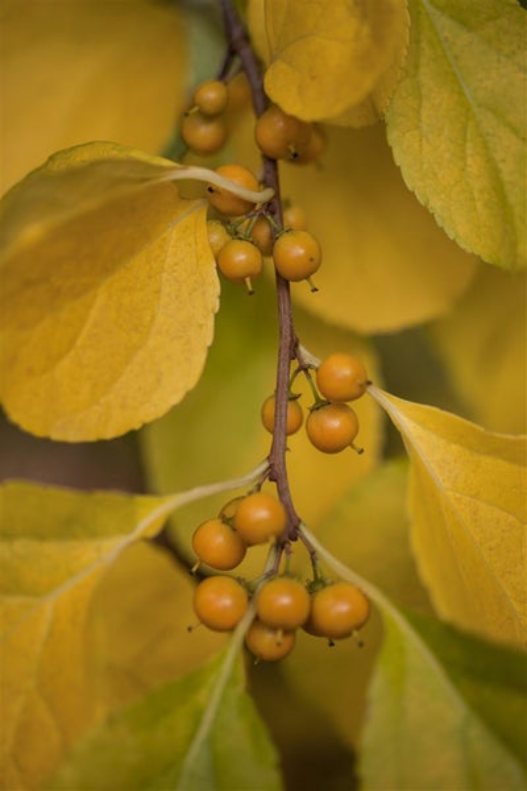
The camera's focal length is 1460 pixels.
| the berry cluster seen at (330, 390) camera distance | 18.4 centimeters |
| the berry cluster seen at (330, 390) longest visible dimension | 7.2 centimeters |
